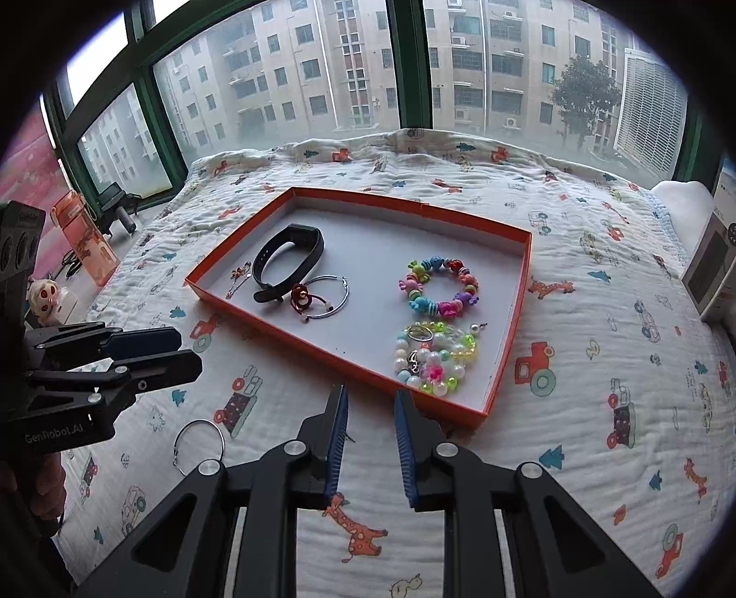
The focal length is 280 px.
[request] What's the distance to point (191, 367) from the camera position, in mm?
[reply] Around 132 millimetres.
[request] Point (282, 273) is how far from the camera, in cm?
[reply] Somewhere near 27.6 centimetres.
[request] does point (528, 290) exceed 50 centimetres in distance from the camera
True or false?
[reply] false
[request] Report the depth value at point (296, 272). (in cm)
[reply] About 24.9 centimetres from the camera.
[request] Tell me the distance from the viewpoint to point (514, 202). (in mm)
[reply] Depth: 318 millimetres.
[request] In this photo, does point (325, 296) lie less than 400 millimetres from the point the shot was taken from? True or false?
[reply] true
